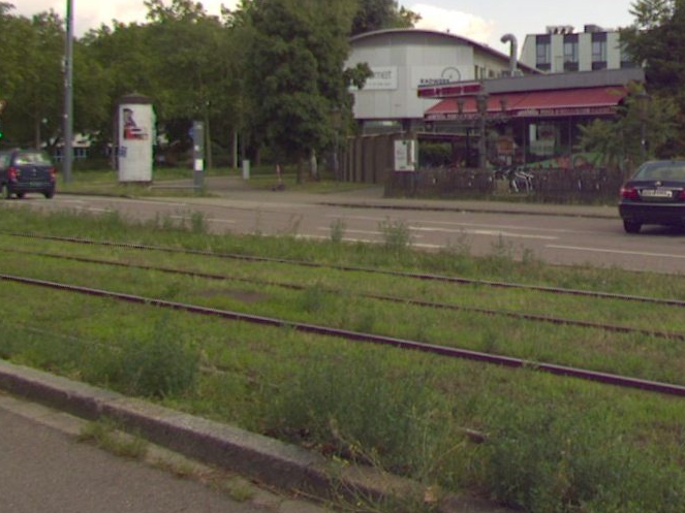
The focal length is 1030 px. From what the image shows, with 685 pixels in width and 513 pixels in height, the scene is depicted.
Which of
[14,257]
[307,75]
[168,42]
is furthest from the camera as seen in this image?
[168,42]

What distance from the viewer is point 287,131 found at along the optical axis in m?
44.5

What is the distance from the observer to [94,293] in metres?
12.3

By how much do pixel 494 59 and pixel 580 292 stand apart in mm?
65704

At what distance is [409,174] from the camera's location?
116 feet

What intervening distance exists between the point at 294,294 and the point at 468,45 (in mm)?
58335

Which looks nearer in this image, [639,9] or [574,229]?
[574,229]

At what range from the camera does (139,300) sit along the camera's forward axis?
11.4 m

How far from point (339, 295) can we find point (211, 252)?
534 centimetres

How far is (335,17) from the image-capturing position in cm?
4852

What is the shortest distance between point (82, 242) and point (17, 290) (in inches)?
276

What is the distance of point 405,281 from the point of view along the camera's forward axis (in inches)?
479

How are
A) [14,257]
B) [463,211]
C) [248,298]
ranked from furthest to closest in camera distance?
[463,211], [14,257], [248,298]

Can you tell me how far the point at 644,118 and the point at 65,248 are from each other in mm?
16266

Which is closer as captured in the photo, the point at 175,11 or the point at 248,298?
the point at 248,298

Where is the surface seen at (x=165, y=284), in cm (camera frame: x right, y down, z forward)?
(-199, 28, 1292)

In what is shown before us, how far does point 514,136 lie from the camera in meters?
42.8

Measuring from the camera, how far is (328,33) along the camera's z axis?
45.0 m

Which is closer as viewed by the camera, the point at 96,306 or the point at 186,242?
the point at 96,306

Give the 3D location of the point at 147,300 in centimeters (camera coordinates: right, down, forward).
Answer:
(-193, 41, 1138)

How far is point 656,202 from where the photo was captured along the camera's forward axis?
18.5 meters

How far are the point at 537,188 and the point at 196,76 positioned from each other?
148ft

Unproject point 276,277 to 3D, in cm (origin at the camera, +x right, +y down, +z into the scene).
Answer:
(-76, 23, 1319)
